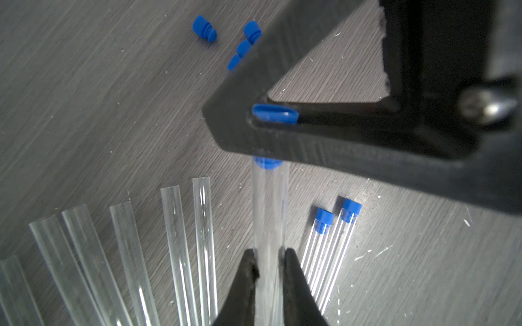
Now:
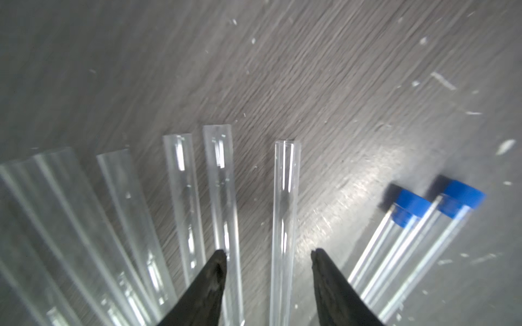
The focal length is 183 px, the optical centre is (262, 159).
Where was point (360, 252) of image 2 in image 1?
[301, 259]
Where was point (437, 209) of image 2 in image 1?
[340, 218]
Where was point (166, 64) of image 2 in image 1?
[161, 144]
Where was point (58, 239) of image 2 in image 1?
[60, 283]
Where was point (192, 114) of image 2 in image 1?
[177, 173]
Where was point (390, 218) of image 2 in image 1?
[314, 229]
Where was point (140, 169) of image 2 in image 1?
[138, 215]
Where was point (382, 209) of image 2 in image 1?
[309, 224]
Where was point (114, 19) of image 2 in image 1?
[129, 121]
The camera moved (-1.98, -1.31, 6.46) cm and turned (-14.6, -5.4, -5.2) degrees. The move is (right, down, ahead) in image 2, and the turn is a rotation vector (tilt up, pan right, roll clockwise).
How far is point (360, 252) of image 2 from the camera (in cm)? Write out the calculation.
Same point in image 1: (301, 259)
Lens distortion: small, but non-square pixels can throw off triangulation
Estimated depth ≈ 12.7 cm
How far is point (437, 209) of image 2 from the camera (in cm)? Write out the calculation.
Same point in image 1: (340, 218)
Lens distortion: small
Corrected for the turn = (340, 218) rotated by (14.6, 5.4, 5.2) degrees = (353, 178)
Parallax in x = 353 - 437 = -84 px
Pixels from centre = 353 - 262 = 91 px
Depth = (focal length × move right - pixels from centre × move ahead) / parallax = (183 × (-1.98) - 91 × 6.46) / (-84) = (-362.34 - 587.86) / (-84) = -950.2 / (-84) = 11.3 cm
